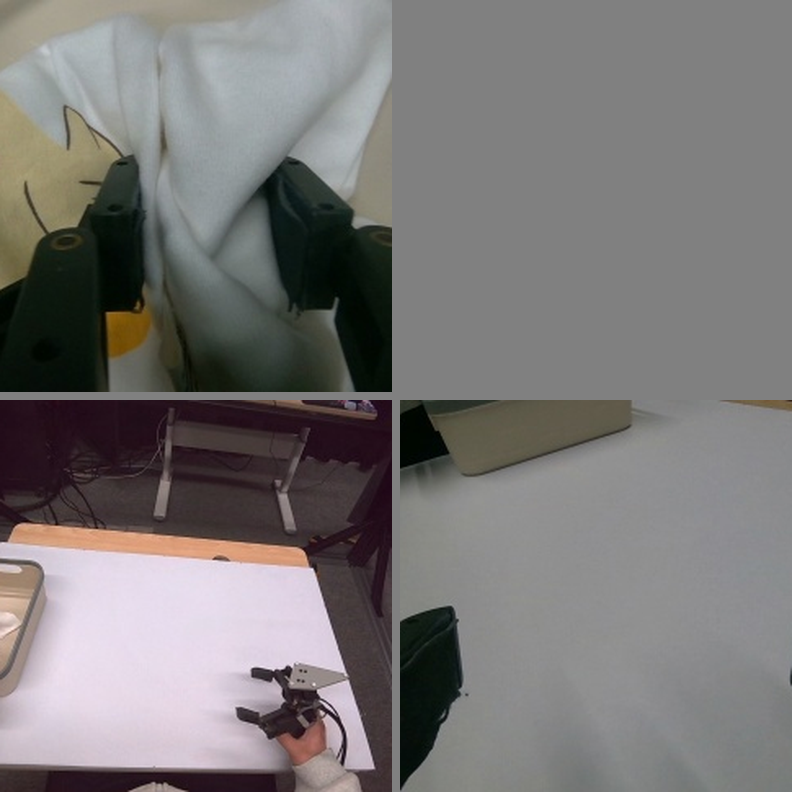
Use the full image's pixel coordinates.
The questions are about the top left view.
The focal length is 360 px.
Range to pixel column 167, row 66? Seen from the camera, pixel column 167, row 66 lies at a depth of 9.7 centimeters.
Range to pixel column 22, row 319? Seen from the camera, pixel column 22, row 319 lies at a depth of 5.5 centimeters.
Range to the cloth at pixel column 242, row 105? Seen from the camera, the cloth at pixel column 242, row 105 lies at a depth of 9.3 centimeters.
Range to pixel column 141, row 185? Seen from the camera, pixel column 141, row 185 lies at a depth of 9.7 centimeters.
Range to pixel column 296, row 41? Seen from the camera, pixel column 296, row 41 lies at a depth of 9.5 centimeters.
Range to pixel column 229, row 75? Seen from the camera, pixel column 229, row 75 lies at a depth of 9.5 centimeters.
